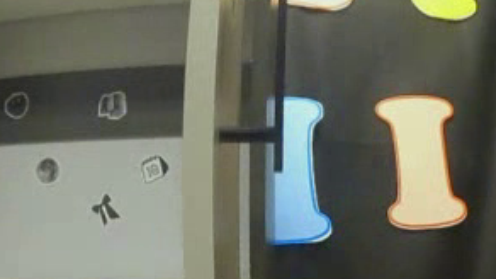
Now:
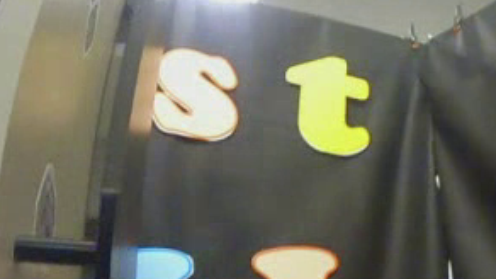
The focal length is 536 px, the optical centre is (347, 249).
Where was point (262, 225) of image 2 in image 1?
[383, 79]
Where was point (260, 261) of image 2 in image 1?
[383, 108]
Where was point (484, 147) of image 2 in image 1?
out of view
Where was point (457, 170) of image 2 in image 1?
out of view
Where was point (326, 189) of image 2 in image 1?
[440, 48]
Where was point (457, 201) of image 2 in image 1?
out of view
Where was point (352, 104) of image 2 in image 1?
out of view
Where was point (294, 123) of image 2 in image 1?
out of view
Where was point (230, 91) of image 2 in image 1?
out of view
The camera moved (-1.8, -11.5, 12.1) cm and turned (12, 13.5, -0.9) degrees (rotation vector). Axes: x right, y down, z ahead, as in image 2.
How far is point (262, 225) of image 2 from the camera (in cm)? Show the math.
Match in image 1: (383, 79)
Lens distortion: too large to triangulate
Estimated depth ~ 92.5 cm
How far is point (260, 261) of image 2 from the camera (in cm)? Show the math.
Match in image 1: (383, 108)
Lens distortion: too large to triangulate
Estimated depth ~ 90.8 cm
